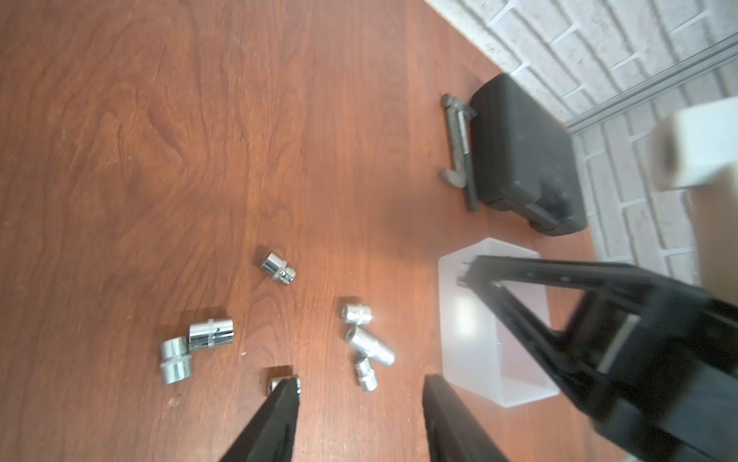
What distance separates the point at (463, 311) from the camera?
27.3 centimetres
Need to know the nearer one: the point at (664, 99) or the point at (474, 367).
the point at (474, 367)
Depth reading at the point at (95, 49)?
17.9 centimetres
